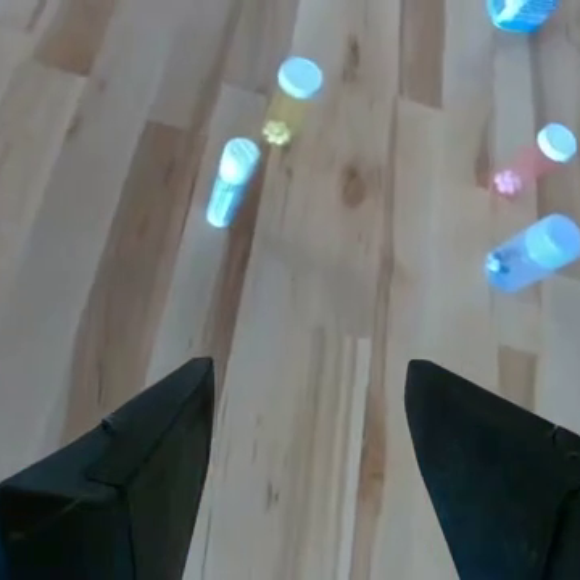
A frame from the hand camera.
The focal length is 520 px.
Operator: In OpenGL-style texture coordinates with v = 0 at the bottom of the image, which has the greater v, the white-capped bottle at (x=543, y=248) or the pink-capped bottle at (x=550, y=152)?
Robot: the pink-capped bottle
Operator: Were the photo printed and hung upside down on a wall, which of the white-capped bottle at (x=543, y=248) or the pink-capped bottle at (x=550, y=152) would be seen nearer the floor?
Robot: the pink-capped bottle
